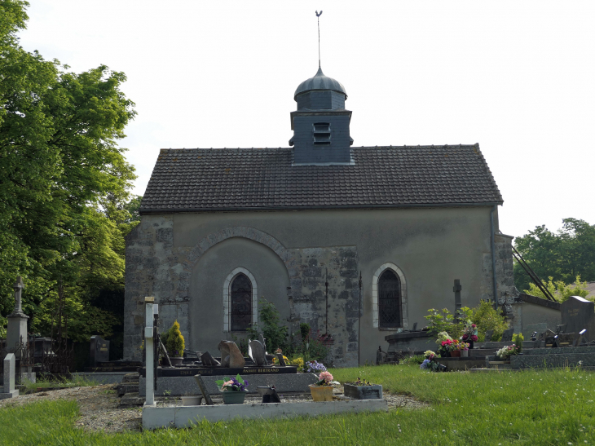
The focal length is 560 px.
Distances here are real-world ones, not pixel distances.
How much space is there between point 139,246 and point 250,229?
3821mm

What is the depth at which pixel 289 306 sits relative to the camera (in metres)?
19.0

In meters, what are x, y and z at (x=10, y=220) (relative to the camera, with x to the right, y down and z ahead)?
(-8.08, -0.07, 15.78)

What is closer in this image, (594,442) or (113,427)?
(594,442)

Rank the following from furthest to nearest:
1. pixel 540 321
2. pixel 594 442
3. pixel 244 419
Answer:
pixel 540 321 → pixel 244 419 → pixel 594 442

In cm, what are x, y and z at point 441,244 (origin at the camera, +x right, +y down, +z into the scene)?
(505, 74, 1969)

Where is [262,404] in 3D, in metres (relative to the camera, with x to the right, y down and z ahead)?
(-0.48, 2.53, 7.83)

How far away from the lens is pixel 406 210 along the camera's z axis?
65.2 ft

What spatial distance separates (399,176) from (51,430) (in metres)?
16.2

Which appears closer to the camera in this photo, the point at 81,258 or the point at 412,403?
the point at 412,403

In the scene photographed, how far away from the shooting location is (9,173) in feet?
53.0

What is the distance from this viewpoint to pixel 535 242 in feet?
145

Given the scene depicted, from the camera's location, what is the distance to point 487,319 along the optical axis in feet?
54.4

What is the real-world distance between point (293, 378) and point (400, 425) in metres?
4.59

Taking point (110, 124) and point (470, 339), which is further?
point (110, 124)

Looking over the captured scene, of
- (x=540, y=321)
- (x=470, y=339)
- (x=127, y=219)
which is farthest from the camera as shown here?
(x=127, y=219)

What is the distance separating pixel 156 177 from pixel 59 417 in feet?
44.6

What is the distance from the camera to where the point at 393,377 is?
11.2 m

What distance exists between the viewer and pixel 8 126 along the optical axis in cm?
1641

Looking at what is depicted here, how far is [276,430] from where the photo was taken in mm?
6609

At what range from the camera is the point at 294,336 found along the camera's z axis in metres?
18.3

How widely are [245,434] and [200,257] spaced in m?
13.3

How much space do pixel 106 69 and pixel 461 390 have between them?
1672 centimetres
